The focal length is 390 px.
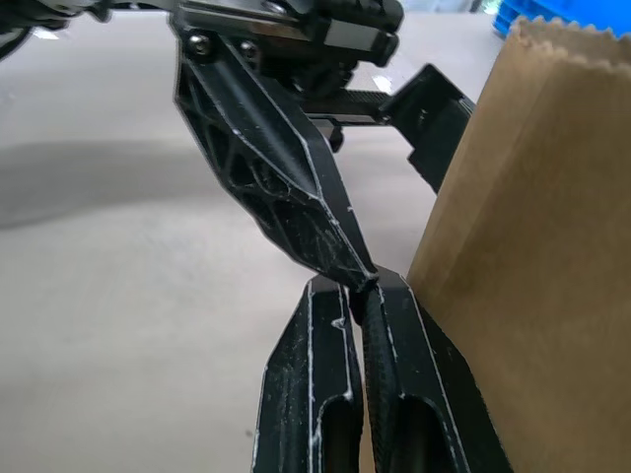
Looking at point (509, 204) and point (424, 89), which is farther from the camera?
point (424, 89)

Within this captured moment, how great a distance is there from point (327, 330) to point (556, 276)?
0.040m

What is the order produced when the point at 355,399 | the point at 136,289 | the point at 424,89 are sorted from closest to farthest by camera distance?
the point at 355,399 → the point at 424,89 → the point at 136,289

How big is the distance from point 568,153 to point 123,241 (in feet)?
0.682

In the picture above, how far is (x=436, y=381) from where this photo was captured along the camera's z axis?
0.201ft

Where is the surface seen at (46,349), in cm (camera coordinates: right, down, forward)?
(-11.4, 4.9, 16.6)

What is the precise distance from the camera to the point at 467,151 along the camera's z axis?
0.074m

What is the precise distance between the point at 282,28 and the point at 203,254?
130 millimetres

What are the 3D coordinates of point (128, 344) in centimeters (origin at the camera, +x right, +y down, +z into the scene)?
(-8.0, 4.8, 17.1)

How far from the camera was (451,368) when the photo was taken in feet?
0.209

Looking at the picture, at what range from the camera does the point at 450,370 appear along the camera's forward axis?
0.063 metres

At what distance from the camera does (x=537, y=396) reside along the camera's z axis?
0.074 meters

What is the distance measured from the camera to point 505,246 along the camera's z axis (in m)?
0.072

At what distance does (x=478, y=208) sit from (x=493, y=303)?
2.0 centimetres

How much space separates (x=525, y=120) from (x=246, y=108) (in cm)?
5.6

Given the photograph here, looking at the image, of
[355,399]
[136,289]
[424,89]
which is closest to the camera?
[355,399]

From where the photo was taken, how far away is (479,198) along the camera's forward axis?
0.239ft

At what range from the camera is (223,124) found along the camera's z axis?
8.5 cm

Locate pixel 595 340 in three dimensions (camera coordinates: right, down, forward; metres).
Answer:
(0.047, 0.017, 0.064)

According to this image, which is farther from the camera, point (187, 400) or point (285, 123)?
point (187, 400)

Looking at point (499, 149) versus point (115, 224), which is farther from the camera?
point (115, 224)

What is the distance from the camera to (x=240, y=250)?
8.34 inches

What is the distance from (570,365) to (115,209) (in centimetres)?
22.8
